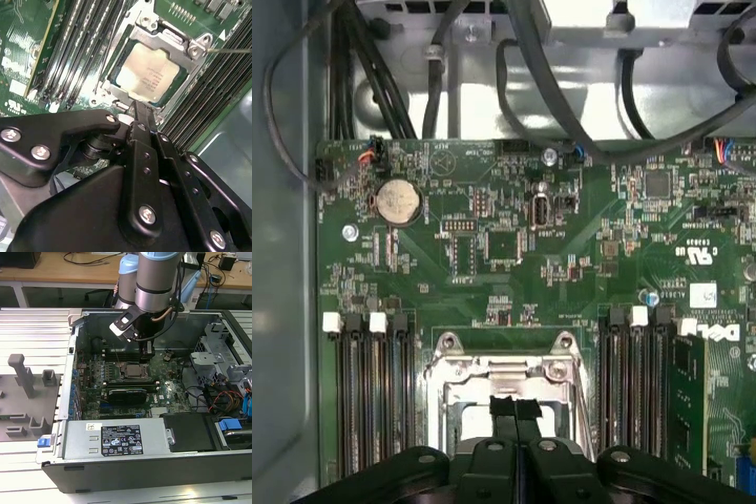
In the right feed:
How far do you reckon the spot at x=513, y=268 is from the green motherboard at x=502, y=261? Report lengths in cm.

about 0.6 centimetres

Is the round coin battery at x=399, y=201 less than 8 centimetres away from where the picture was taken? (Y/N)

N

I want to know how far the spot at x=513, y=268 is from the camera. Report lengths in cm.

about 20.0 centimetres

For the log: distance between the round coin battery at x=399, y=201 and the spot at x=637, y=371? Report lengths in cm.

about 13.9 centimetres

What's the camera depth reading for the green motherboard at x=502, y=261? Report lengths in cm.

about 20.0 centimetres

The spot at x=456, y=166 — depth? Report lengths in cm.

about 19.9 centimetres

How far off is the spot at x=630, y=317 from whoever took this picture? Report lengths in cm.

about 18.9 centimetres

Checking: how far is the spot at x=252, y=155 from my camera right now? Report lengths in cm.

about 14.8 centimetres

